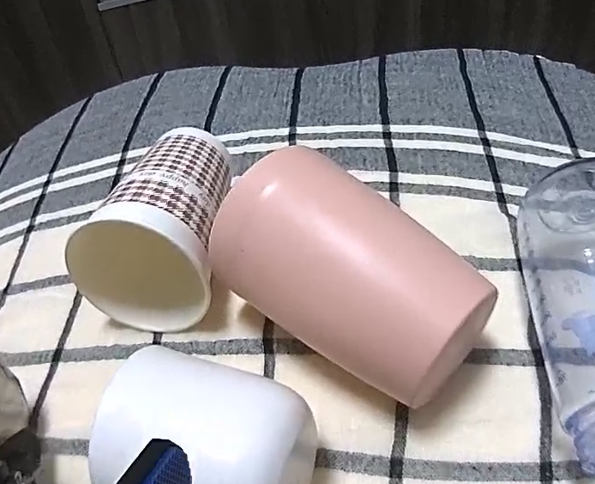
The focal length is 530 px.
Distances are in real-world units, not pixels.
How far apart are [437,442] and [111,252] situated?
0.536ft

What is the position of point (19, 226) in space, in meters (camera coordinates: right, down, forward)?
(-0.200, -0.015, 0.340)

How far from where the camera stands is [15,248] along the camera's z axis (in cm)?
32.7

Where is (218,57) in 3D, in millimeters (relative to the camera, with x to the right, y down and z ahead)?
(-152, -331, 913)

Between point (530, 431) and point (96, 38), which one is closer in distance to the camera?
point (530, 431)

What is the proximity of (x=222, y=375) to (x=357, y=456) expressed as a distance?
7.1 cm

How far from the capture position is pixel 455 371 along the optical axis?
219 mm

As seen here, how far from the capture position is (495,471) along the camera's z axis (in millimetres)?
186

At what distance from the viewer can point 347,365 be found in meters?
0.201

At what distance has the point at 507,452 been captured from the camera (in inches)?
7.49

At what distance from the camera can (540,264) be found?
0.195m

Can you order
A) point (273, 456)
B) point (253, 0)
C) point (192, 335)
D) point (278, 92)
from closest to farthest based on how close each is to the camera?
point (273, 456)
point (192, 335)
point (278, 92)
point (253, 0)

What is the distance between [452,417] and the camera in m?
0.206

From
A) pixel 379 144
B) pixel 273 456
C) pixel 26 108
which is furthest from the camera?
pixel 26 108

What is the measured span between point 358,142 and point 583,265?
0.185 m

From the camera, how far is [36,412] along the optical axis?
24.0 centimetres

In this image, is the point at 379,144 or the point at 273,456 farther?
the point at 379,144

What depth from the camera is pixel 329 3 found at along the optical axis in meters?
0.813

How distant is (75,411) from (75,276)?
0.214ft

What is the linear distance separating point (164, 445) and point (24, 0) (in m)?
1.005

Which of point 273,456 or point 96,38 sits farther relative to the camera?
point 96,38

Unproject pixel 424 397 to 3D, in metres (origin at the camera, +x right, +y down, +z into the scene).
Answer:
(0.049, 0.060, 0.195)

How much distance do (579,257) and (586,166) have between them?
44 millimetres
